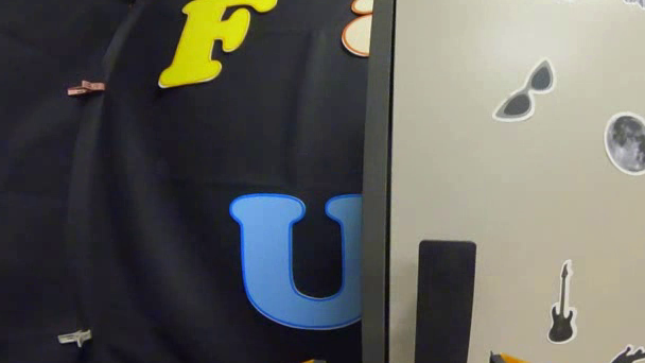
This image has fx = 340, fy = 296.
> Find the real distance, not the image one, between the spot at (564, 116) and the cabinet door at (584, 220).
~8.4 cm
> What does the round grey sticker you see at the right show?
It shows the moon.
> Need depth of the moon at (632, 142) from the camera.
Maybe 16.7 cm.
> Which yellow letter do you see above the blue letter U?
The letter F
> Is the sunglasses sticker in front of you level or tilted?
Tilted
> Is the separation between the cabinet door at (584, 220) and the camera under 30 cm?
Yes.
